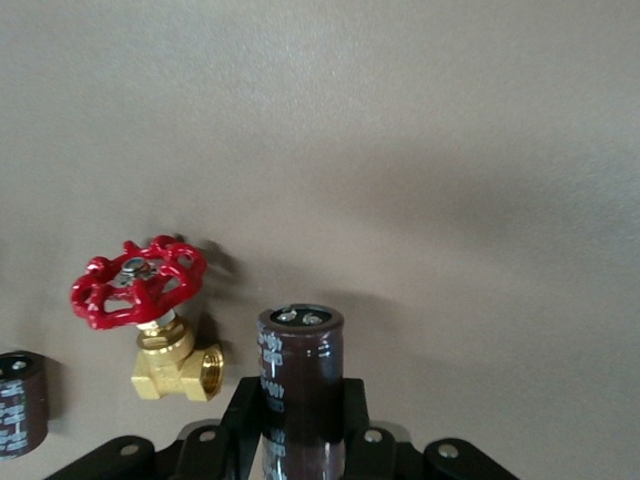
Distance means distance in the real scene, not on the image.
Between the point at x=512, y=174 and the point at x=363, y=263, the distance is 6.8 centimetres.
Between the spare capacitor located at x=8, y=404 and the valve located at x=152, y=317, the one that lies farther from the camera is the spare capacitor.
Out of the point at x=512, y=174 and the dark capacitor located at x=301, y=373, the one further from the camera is the point at x=512, y=174.
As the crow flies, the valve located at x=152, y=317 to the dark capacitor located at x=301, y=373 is 5.9 centimetres.
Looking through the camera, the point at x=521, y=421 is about 18.7 centimetres away.
